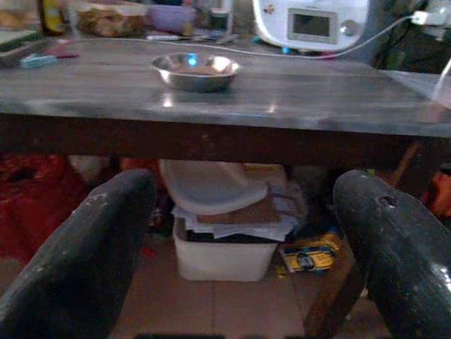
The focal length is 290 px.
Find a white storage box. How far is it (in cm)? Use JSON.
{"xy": [222, 254], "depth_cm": 81.8}
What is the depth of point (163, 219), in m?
1.008
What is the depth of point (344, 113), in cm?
37.9
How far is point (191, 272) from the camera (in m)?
0.880
